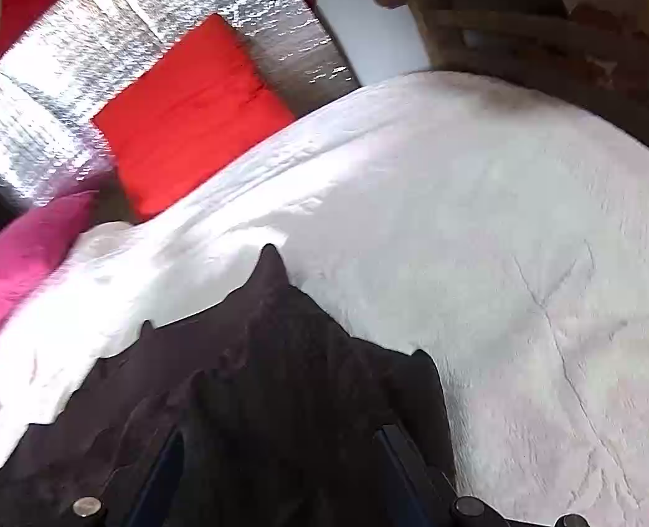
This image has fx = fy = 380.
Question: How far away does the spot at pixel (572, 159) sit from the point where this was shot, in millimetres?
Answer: around 279 mm

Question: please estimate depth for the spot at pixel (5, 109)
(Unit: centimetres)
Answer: around 71.9 cm

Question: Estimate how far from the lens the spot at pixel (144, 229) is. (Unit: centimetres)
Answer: around 66.6 cm

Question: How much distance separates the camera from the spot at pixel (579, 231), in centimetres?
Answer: around 23.0 cm

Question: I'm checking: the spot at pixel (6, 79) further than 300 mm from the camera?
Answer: yes

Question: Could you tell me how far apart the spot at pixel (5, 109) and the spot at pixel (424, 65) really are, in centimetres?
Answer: around 115.8 cm

